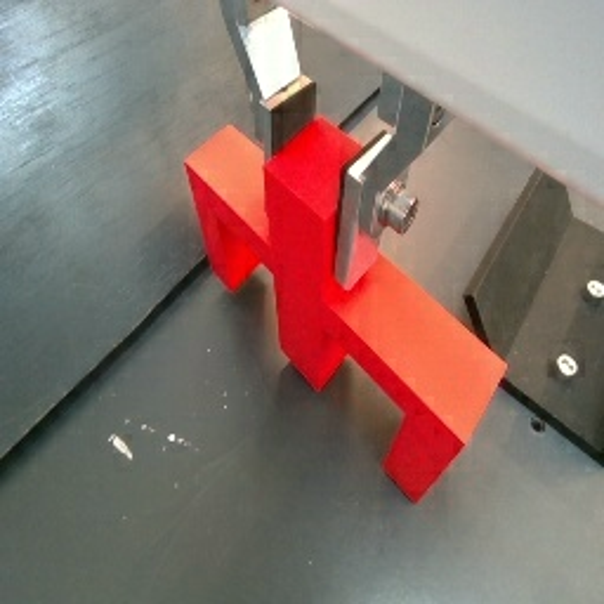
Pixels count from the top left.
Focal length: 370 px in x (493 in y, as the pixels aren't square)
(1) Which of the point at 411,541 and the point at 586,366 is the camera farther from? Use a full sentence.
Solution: Of the point at 411,541 and the point at 586,366, the more distant from the viewpoint is the point at 586,366.
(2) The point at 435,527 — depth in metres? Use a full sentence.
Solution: The distance from the camera to the point at 435,527 is 0.173 m.
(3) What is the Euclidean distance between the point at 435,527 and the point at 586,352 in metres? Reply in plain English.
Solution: Straight-line distance, the point at 435,527 to the point at 586,352: 0.116 m.
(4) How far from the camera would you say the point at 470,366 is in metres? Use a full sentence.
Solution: The camera sees the point at 470,366 at a depth of 0.140 m.
